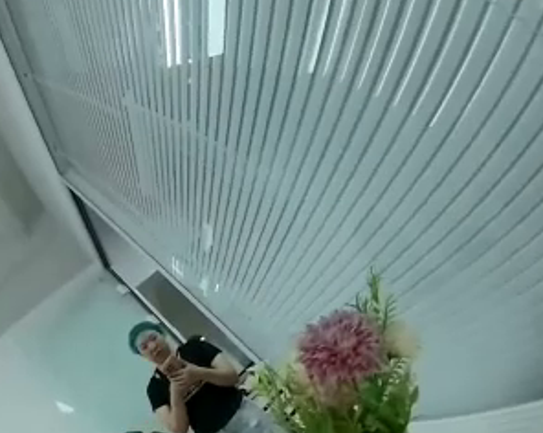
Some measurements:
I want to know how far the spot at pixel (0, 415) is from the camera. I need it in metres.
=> approximately 0.899m
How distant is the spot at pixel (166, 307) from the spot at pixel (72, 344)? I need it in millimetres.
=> approximately 754mm
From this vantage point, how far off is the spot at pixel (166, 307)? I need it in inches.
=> approximately 73.1in
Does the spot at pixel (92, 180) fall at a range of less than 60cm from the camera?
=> no
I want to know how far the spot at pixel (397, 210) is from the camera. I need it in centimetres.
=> approximately 40.1cm
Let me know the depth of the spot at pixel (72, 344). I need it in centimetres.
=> approximately 140.5cm
